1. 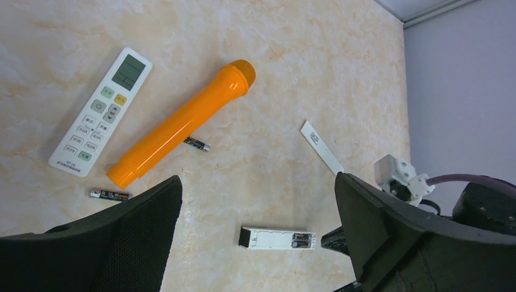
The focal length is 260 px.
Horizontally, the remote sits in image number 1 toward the left.
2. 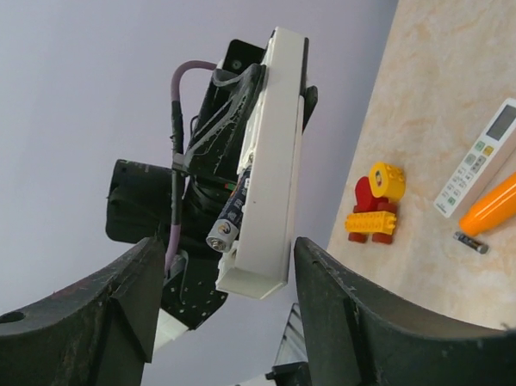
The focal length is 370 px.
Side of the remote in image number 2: right.
